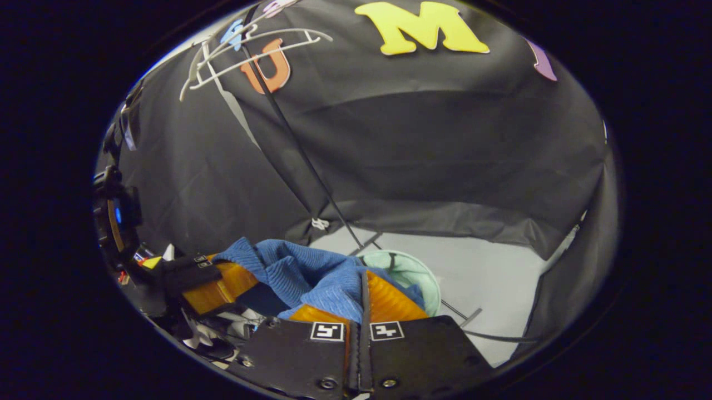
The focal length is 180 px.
**Compare the spot at column 479, row 149 with the spot at column 372, row 326: which one is closer to the camera?**
spot at column 372, row 326

**How much extra depth does the spot at column 293, row 108 have over the spot at column 425, row 123? (in inches) Number only.**
4.3

**How do the spot at column 234, row 150 and the spot at column 390, row 243 compare, which is closer to the camera?**
spot at column 234, row 150

**What depth does the camera see the spot at column 220, row 136 at? (in inches) Number only.**
25.1

**Now find how far the spot at column 220, row 136 is from the spot at column 390, row 243. (in inches) Number only.**
46.9

